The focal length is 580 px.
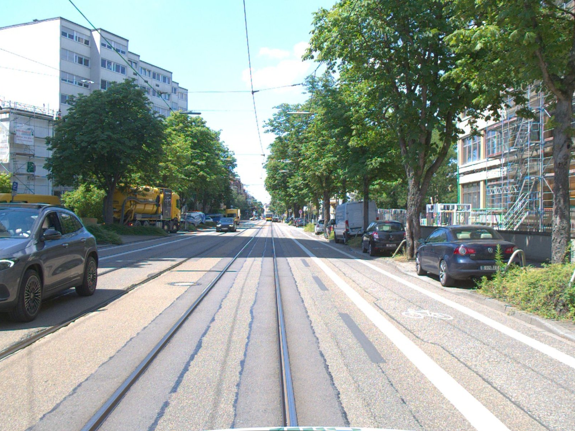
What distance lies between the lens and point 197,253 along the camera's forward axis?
23.8 m

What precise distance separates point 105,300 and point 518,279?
770cm

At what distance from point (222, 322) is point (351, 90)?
2361 centimetres

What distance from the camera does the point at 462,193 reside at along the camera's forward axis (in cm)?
5572

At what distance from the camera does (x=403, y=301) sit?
35.8 ft

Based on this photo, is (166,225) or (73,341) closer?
(73,341)

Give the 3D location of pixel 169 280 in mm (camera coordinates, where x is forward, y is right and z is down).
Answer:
(13394, -2726, 1437)

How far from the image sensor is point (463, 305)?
1068 cm

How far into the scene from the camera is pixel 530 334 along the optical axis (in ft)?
26.7

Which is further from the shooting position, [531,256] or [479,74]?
[479,74]

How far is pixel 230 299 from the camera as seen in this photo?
10648 millimetres

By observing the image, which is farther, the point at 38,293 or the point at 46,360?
the point at 38,293

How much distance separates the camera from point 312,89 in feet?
166

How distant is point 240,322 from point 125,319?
5.67 ft

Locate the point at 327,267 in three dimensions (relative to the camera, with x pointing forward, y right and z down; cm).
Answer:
(1769, 122, 152)

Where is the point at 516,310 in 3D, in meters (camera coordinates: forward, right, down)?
(9.91, 3.89, 1.55)

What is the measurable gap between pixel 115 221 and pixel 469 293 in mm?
37502

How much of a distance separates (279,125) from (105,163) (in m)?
16.9

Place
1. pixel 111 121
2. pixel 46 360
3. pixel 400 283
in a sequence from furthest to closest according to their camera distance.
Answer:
pixel 111 121, pixel 400 283, pixel 46 360

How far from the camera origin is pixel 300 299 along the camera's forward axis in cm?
1077

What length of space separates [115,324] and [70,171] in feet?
115

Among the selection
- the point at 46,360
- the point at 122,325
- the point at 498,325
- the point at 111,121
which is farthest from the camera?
the point at 111,121

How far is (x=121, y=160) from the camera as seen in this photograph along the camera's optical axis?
41.1 metres
